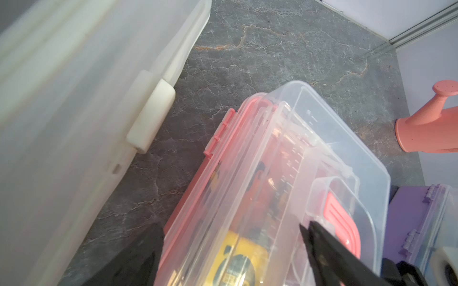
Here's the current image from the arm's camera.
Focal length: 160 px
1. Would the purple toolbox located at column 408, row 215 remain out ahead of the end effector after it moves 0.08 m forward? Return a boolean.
True
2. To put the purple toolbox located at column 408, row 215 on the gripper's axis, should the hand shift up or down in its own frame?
down
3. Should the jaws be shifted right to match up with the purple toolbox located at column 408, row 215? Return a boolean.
True
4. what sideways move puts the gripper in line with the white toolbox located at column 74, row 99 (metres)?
0.065 to the left
